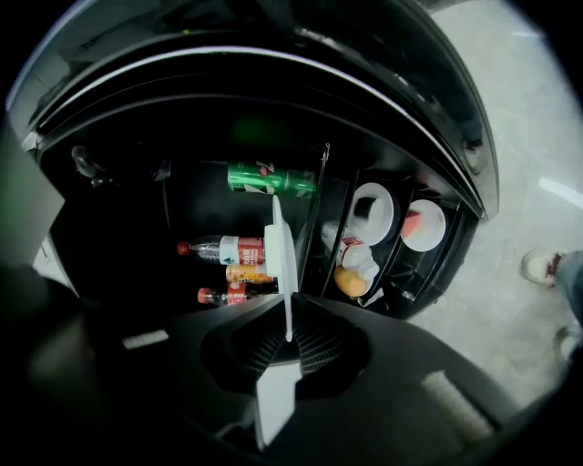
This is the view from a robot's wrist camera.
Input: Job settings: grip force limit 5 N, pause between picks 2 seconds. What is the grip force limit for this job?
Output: 5 N
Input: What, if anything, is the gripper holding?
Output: Nothing that can be seen
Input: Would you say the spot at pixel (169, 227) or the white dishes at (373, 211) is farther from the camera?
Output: the spot at pixel (169, 227)
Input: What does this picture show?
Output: A wrist-camera view looks down past a gripper's pale fingers into a black, divided container holding drink bottles, cans, white cups and other small items, with a person's shoe on the pale floor to the right.
